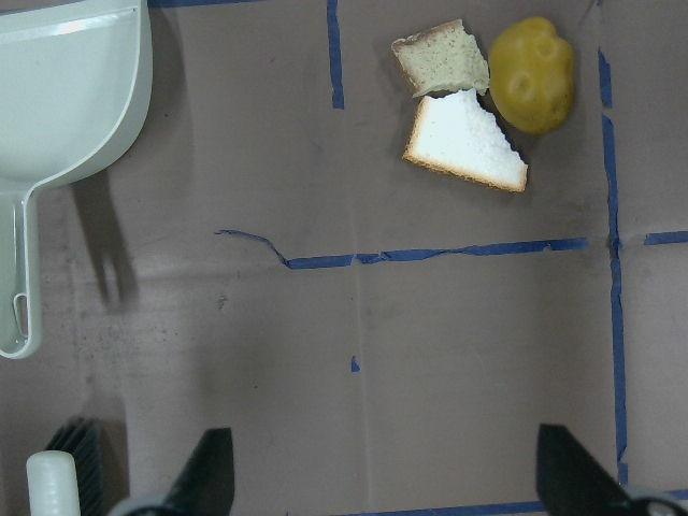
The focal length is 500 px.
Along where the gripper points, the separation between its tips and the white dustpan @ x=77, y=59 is 300 millimetres.
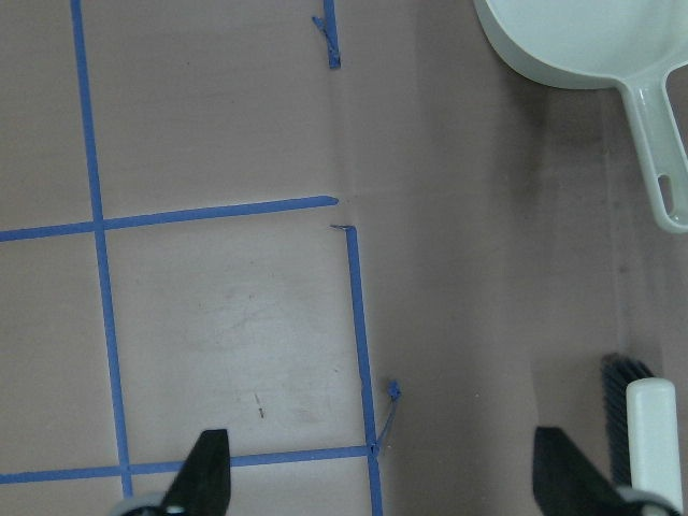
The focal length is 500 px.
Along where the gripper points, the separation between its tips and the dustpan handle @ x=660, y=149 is 235 millimetres.
